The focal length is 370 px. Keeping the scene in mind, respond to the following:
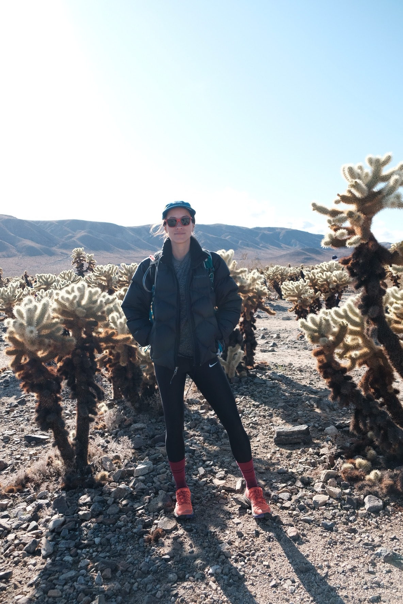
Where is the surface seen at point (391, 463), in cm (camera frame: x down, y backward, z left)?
(167, -388, -197)

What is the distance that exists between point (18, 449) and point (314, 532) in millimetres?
4253

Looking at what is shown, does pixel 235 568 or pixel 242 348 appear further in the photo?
pixel 242 348

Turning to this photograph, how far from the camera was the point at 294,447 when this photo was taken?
189 inches

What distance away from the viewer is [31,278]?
2798 centimetres

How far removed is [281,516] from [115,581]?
1540 millimetres

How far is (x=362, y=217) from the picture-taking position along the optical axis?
12.4 ft

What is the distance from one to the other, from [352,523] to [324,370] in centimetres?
151

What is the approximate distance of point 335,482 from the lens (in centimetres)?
385

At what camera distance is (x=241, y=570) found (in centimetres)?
288

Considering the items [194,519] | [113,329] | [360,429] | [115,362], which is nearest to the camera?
[194,519]

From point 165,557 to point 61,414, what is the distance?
194cm

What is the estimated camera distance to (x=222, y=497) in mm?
3822

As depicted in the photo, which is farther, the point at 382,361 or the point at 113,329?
the point at 113,329

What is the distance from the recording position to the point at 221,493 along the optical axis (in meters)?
3.88

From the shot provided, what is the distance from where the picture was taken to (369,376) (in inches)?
163

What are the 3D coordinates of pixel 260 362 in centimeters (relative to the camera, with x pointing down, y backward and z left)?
(147, -910, -144)

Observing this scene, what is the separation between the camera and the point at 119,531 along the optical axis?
11.3 feet

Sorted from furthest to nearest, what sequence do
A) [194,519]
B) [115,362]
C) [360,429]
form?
[115,362], [360,429], [194,519]

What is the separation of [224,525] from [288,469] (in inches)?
46.8

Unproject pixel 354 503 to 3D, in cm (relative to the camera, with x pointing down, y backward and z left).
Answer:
(190, -353, -145)

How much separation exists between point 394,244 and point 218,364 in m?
2.84

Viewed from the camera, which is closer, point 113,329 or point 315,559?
point 315,559
